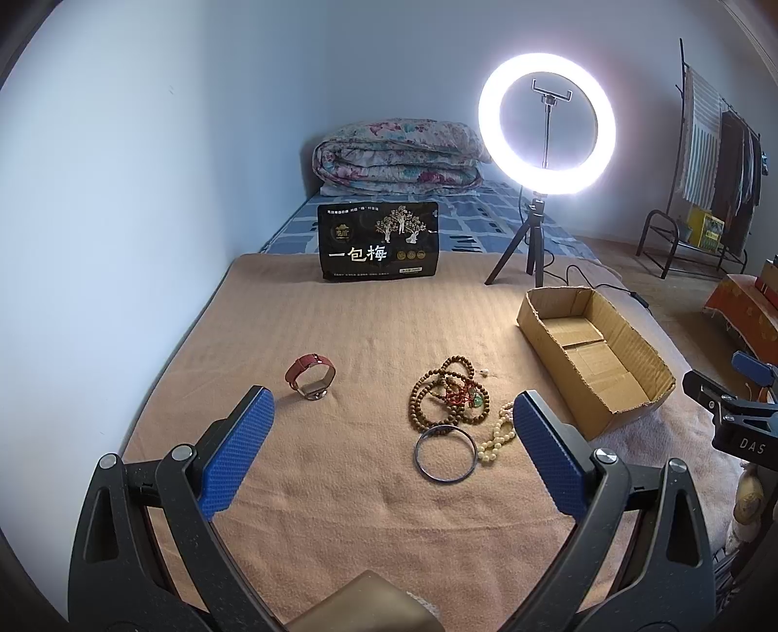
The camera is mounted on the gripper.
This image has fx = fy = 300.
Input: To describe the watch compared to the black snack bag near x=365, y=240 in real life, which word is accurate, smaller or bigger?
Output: smaller
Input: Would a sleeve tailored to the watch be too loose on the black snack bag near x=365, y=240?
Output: no
